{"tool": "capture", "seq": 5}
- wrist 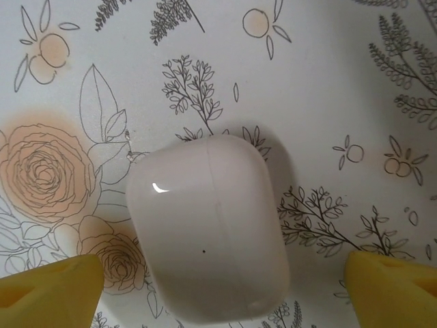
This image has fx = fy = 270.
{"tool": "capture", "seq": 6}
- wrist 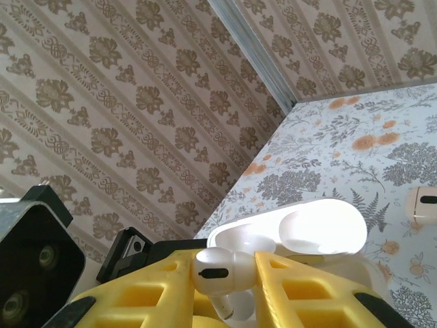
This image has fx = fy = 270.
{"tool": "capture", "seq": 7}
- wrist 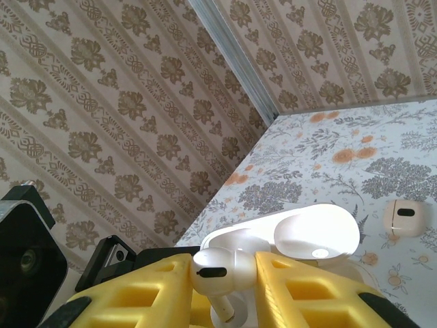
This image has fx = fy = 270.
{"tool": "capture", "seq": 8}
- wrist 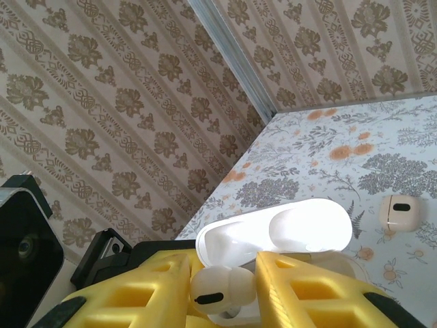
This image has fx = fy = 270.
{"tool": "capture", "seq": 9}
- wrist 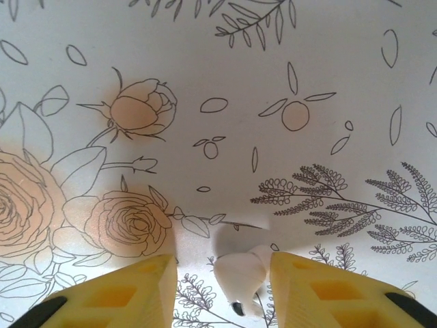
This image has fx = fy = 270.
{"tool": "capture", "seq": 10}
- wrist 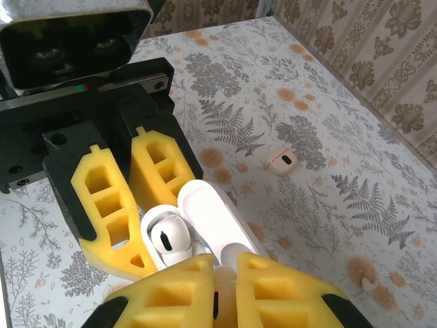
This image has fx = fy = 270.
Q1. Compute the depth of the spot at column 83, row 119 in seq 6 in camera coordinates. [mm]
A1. 571mm

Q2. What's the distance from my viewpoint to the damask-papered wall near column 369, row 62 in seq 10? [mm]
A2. 595mm

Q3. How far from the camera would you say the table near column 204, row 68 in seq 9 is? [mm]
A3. 76mm

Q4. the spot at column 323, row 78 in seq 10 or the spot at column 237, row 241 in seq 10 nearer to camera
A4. The spot at column 237, row 241 in seq 10

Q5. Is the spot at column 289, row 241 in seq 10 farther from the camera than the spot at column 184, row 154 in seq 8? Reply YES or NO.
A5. NO

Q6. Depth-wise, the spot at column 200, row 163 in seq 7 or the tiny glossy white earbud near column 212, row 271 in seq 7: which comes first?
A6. The tiny glossy white earbud near column 212, row 271 in seq 7

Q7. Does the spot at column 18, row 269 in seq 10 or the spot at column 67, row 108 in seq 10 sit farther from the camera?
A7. The spot at column 18, row 269 in seq 10

